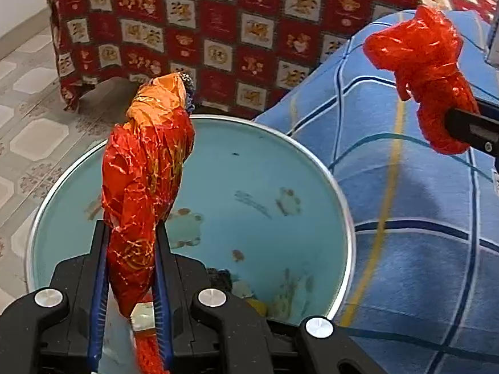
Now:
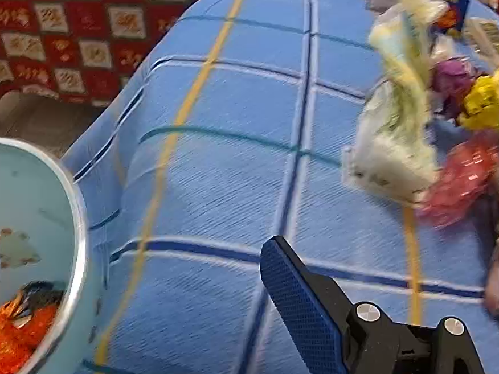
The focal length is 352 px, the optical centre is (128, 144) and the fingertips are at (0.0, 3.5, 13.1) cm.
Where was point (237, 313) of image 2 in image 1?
[458, 272]
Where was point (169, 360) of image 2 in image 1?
[410, 312]
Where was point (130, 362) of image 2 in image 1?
[372, 320]
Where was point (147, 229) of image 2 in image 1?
[386, 212]
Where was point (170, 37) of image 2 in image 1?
[356, 58]
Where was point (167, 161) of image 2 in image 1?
[397, 160]
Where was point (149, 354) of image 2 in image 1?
[394, 309]
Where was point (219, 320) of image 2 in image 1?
[447, 277]
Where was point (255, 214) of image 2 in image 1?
[460, 206]
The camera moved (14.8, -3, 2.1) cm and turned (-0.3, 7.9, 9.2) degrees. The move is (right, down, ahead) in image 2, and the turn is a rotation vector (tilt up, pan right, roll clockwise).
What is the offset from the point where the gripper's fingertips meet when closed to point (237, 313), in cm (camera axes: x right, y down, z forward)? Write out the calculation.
Same point in image 1: (458, 272)
Lens distortion: too large to triangulate
Depth by eye ~ 14.2 cm
Right of the camera ~ 5.0 cm
Down from the camera ~ 7.7 cm
Offset = (right, down, depth) - fingertips = (5.0, 7.7, 14.2) - (0.0, 3.5, 13.1) = (5.0, 4.2, 1.1) cm
If I closed now, would that point be between the fingertips? no
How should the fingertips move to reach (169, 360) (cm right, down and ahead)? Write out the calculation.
Same point in image 1: (410, 312)
Lens distortion: too large to triangulate
Depth by eye ~ 15.0 cm
Right of the camera ~ 2.0 cm
Down from the camera ~ 10.7 cm
Offset = (right, down, depth) - fingertips = (2.0, 10.7, 15.0) - (0.0, 3.5, 13.1) = (2.0, 7.2, 1.9) cm
If I closed now, would that point be between the fingertips? no
